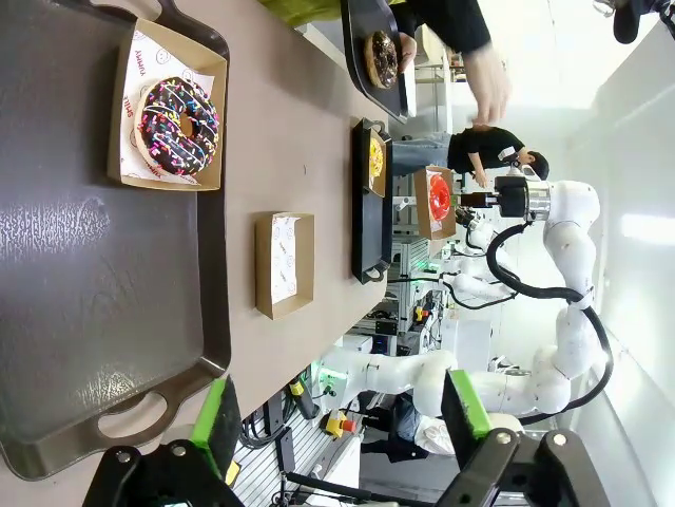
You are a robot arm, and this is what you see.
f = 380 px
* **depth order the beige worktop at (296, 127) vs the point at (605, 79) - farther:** The point at (605, 79).
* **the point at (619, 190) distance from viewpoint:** 289.5 centimeters.
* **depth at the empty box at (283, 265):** 57.9 centimeters.
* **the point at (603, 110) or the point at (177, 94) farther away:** The point at (603, 110).
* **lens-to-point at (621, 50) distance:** 256.9 centimeters.
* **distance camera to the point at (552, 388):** 79.0 centimeters.
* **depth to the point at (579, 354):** 72.6 centimeters.
